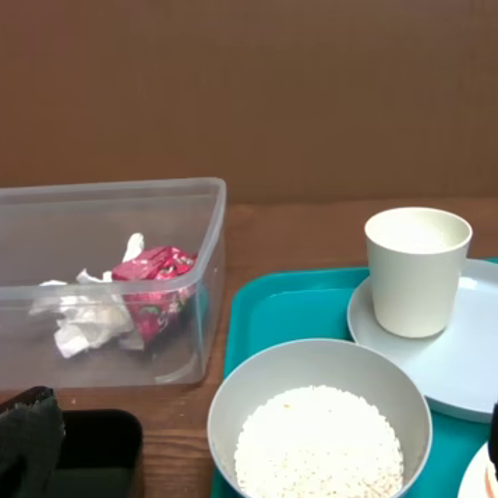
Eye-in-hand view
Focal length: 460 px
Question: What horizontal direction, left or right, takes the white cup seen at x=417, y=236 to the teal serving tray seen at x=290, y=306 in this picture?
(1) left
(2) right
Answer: 1

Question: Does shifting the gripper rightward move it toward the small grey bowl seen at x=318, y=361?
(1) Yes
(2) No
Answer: 1

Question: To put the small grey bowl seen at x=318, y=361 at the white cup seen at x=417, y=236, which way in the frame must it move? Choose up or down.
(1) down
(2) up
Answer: 2

